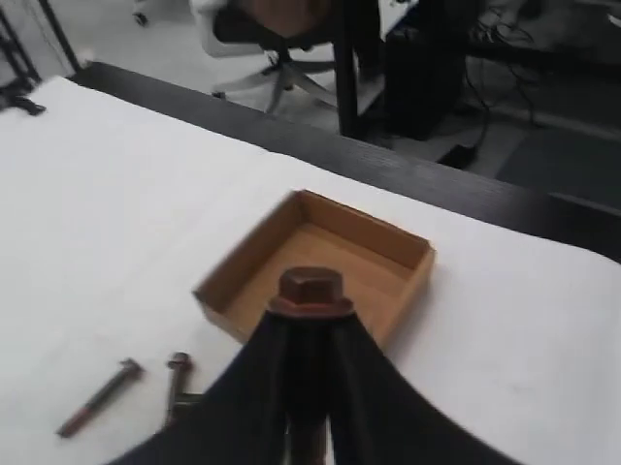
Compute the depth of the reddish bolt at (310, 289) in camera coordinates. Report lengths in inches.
The depth is 4 in.

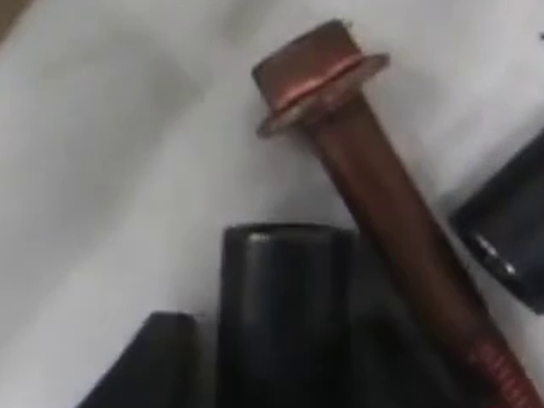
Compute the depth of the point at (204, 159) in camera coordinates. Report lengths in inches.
The depth is 5 in.

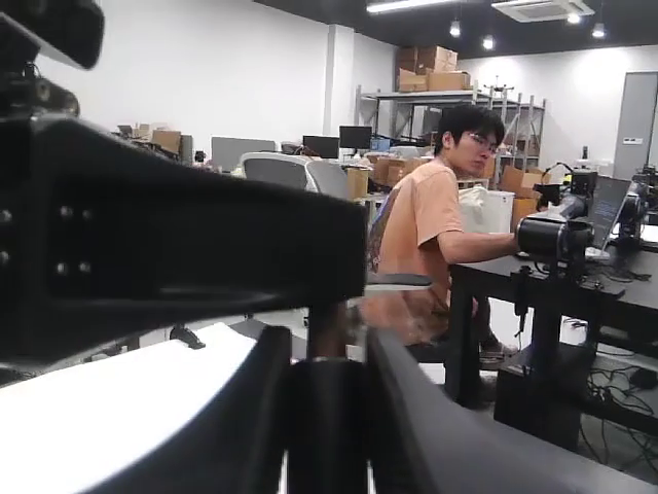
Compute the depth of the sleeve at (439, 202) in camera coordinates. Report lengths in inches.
The depth is 58 in.

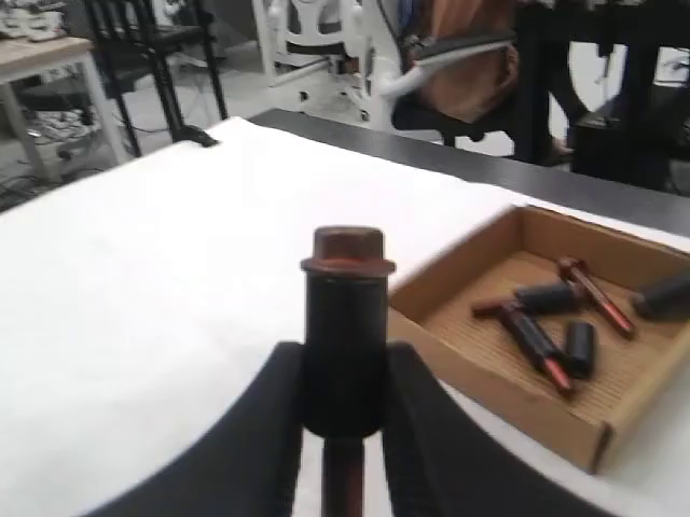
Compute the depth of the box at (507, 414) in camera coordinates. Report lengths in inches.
The depth is 11 in.

